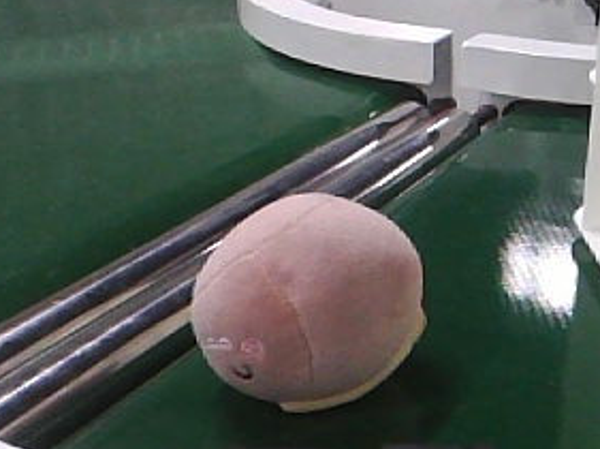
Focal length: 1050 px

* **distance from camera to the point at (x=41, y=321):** 49.6 centimetres
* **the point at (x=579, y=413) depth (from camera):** 40.5 centimetres
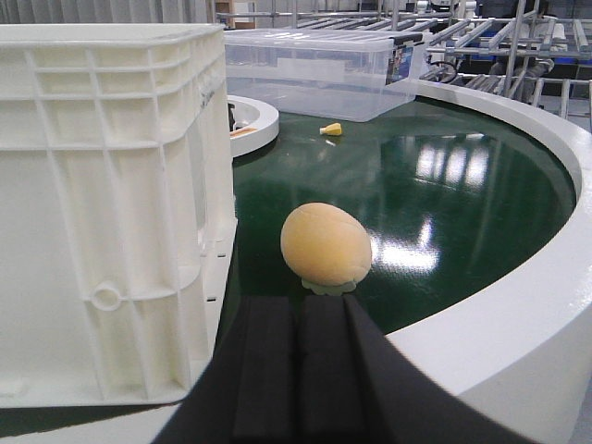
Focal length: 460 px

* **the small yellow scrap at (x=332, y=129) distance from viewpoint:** 94.4 centimetres
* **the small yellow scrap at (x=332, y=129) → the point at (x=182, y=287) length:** 71.2 centimetres
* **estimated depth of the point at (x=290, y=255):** 40.1 centimetres
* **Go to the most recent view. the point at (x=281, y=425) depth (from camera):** 7.1 centimetres
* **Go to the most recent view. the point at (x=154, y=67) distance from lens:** 23.4 centimetres
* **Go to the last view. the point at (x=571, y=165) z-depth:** 65.6 centimetres
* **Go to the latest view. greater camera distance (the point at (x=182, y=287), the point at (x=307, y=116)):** The point at (x=307, y=116)
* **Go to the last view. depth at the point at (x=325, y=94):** 110.6 centimetres
